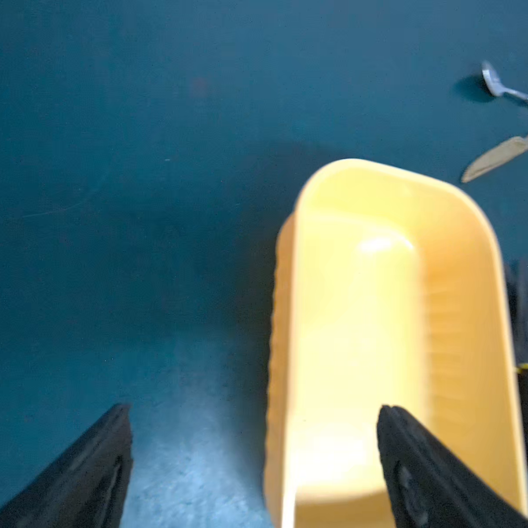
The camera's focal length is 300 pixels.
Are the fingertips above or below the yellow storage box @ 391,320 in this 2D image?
below
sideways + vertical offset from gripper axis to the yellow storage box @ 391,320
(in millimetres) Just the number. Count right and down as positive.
111, 68
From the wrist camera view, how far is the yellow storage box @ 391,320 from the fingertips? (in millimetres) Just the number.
189
